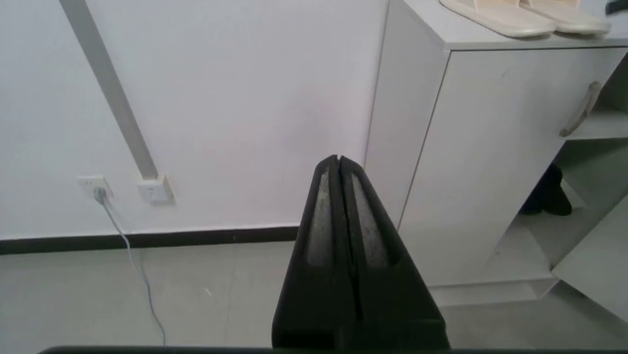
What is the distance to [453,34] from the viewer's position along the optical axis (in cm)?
45.8

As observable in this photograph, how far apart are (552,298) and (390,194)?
820 millimetres

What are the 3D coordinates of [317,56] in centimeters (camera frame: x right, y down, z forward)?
(0.7, -28.0, 75.0)

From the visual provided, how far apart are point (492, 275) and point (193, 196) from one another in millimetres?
938

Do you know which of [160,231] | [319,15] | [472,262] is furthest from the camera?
[160,231]

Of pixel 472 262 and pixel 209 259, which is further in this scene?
pixel 209 259

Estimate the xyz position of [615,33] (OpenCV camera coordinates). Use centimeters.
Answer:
(44.9, -21.4, 48.0)

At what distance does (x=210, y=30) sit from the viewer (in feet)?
2.263

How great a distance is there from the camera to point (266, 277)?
1066 millimetres

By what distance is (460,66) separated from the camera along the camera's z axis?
0.459 m

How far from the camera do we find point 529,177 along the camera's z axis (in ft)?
2.107

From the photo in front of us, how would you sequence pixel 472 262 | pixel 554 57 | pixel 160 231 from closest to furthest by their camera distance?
pixel 554 57, pixel 472 262, pixel 160 231

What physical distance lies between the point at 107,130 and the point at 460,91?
81.3 cm

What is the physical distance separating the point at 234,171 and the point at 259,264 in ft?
1.164

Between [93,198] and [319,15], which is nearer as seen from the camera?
[319,15]

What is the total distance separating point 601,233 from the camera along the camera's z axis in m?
0.800

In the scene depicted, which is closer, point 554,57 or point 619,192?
point 554,57

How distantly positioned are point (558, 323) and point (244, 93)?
1.209 meters

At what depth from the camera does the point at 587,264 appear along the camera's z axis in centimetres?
86.7

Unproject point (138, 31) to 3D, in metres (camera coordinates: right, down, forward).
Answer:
(-0.372, -0.308, 0.675)

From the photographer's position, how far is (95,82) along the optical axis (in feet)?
2.373

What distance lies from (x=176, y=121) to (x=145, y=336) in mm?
636

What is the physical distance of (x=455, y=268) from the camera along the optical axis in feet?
2.883
